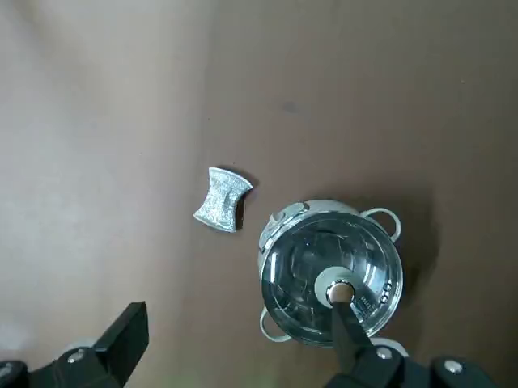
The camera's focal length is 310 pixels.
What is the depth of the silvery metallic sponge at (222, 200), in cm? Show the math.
Physical span ≈ 11.8 cm
Edge pixels: (214, 227), (232, 172)
Apparent span = √((232 − 214)² + (227 − 172)²) = 58 px
Distance = focal length × physical span ÷ apparent span = 310 × 11.8 ÷ 58 = 63.1 cm
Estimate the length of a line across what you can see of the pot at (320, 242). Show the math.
Physical span ≈ 25.4 cm
Edge pixels: (330, 200), (330, 346)
Apparent span = 346 − 200 = 146 px
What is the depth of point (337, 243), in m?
0.63
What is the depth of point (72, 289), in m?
0.67
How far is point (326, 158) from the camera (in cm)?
64.0
